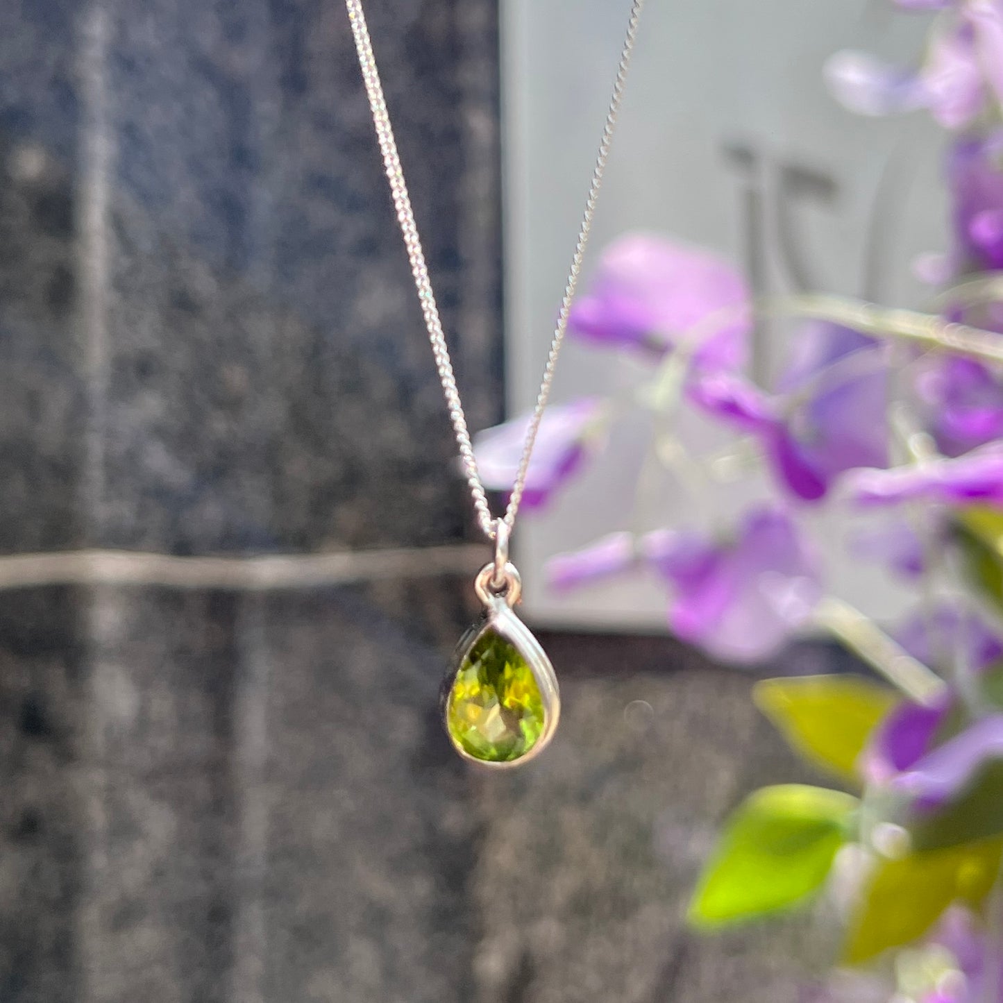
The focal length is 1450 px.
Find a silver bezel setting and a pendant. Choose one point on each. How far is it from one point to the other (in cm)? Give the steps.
Silver bezel setting: at (533, 659), depth ≈ 10.5 cm
Pendant: at (500, 679), depth ≈ 10.5 cm
Difference in the image plane ≈ 0.3 cm
Depth difference = 10.5 - 10.5 = 0.0 cm
Total distance = √(difference in the image plane² + depth difference²) = √(0.3² + 0.0²) = 0.3 cm
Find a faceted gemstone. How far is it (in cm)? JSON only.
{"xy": [495, 702], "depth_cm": 10.5}
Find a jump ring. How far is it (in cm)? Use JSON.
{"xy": [500, 554], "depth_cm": 10.8}
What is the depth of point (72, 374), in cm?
15.3
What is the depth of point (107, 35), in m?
0.155
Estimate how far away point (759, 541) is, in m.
0.141
